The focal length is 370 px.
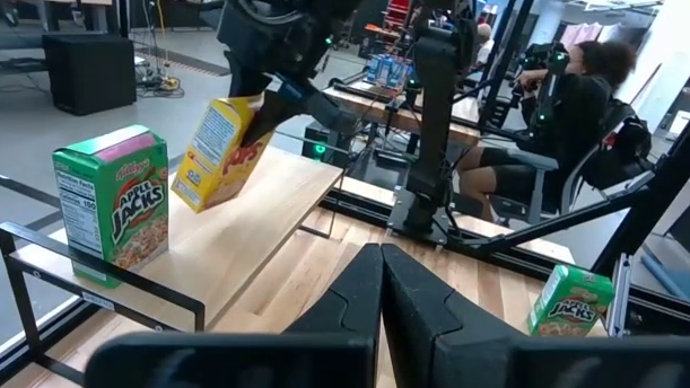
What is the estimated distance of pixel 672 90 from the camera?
13.319ft

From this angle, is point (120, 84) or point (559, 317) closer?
point (559, 317)

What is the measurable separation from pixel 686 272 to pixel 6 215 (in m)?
4.049

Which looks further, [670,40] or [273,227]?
[670,40]

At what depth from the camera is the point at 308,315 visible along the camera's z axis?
0.064 metres

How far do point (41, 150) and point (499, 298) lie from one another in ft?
8.919

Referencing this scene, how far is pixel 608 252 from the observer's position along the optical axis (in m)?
0.682

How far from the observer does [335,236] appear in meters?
0.726

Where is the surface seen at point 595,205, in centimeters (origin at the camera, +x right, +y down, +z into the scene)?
(45.5, 2.1, 65.1)

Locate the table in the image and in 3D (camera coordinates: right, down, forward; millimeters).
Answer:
(291, 229), at (-66, 45, 460)

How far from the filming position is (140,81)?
3.520 meters

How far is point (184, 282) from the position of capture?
347 millimetres

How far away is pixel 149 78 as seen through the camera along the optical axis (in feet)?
11.876

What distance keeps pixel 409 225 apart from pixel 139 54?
13.569ft

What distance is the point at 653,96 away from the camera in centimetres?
415.8

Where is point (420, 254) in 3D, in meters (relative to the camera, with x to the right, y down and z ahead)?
(0.151, 0.121, 0.728)

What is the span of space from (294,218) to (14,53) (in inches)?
152.11

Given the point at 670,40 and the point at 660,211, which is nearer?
the point at 660,211
